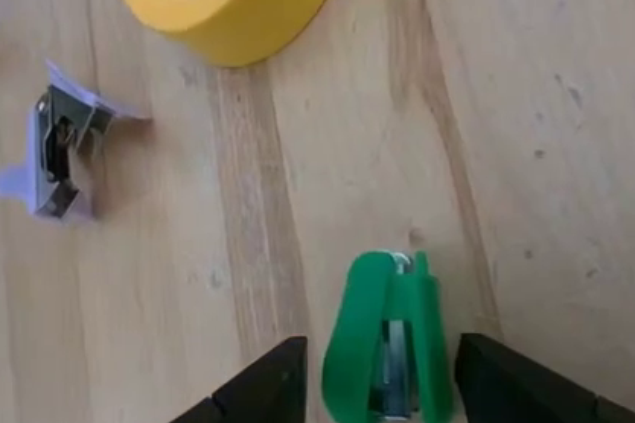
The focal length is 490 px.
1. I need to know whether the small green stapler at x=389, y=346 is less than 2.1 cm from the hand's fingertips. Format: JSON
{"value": true}
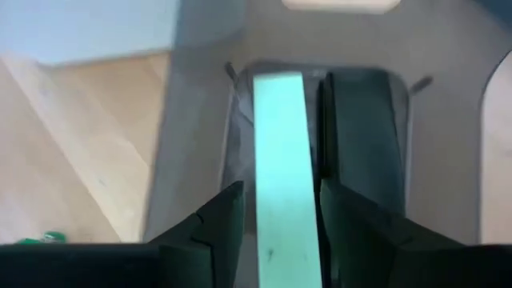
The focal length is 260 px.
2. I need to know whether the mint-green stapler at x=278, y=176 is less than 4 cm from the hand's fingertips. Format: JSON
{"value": true}
